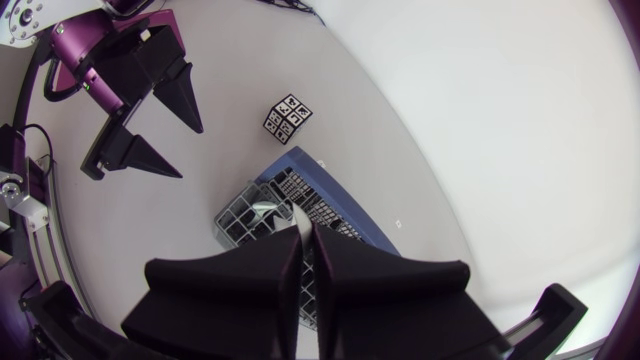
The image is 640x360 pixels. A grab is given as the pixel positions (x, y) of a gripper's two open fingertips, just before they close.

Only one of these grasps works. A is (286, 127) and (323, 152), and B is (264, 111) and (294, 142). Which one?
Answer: B

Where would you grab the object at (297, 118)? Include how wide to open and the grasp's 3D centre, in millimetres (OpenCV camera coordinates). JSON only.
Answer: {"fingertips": [[267, 110], [305, 128]], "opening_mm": 83, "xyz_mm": [-47, -96, 435]}

